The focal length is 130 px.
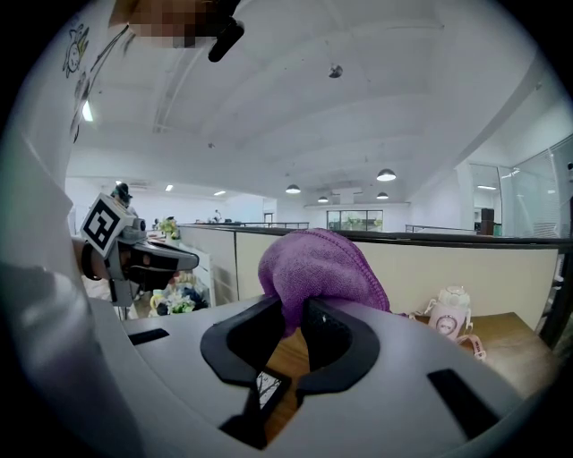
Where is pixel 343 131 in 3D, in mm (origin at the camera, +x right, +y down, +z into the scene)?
(1310, -2533, 3014)

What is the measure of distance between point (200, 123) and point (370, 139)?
15.131 ft

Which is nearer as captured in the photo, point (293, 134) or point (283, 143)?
point (293, 134)

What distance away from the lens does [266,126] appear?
9.938 feet

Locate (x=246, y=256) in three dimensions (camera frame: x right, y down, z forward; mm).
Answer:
(-293, 180, 805)

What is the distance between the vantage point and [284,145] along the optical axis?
12.380 ft

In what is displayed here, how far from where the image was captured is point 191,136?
9.135 feet

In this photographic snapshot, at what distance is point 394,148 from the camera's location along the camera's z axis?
311.3 centimetres

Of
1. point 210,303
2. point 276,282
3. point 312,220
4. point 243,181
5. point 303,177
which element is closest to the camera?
point 276,282

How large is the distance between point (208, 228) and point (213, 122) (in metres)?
3.371

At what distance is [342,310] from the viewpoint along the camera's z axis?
0.236 ft

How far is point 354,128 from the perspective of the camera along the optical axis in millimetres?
2818

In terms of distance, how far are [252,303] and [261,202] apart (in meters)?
6.565

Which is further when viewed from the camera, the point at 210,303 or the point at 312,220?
the point at 312,220

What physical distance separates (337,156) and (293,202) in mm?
3167

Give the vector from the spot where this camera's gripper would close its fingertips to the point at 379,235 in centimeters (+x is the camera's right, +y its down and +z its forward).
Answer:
(31.7, -2.3, 33.7)

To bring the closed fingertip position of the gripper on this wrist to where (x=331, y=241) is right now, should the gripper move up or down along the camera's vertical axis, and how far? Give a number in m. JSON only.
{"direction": "up", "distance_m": 0.042}

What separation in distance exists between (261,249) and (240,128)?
3822 millimetres

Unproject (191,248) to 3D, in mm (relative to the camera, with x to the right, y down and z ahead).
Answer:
(-1212, 245, 1361)

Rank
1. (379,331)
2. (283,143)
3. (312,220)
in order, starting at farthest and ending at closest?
(312,220) → (283,143) → (379,331)

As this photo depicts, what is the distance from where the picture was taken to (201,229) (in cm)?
123.9

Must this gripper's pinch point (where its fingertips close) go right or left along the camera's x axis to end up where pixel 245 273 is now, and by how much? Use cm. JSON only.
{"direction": "left", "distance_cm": 30.2}

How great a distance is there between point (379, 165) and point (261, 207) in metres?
5.226

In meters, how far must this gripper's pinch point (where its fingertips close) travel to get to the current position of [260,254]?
0.655

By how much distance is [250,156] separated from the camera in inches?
165.27

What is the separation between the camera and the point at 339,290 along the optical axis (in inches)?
3.62

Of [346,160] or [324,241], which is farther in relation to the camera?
[346,160]
